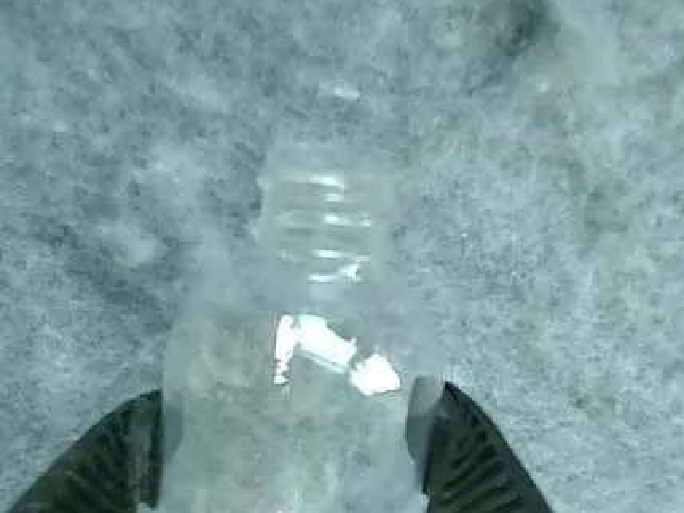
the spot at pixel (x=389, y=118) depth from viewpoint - 0.135 m
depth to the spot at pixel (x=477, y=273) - 0.142 m
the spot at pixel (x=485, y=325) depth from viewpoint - 0.144 m
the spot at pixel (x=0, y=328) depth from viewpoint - 0.132 m
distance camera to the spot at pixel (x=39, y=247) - 0.130 m
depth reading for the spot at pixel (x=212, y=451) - 0.130 m
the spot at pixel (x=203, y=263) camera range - 0.134 m
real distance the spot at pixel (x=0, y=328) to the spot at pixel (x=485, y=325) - 0.093 m
